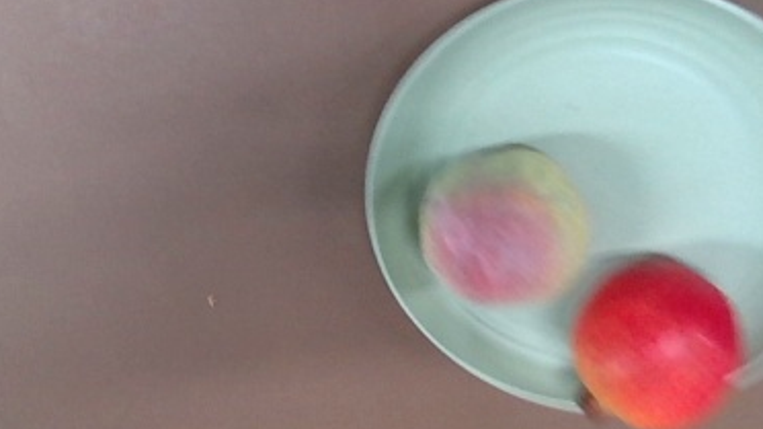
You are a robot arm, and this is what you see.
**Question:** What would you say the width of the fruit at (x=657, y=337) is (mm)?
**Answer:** 74 millimetres, roughly.

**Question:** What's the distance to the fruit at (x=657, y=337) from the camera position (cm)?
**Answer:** Somewhere near 35.2 centimetres.

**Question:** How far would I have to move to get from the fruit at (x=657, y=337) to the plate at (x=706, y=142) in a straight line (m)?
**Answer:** Roughly 0.094 metres in a straight line.

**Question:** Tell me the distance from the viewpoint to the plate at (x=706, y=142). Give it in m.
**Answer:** 0.369 metres.

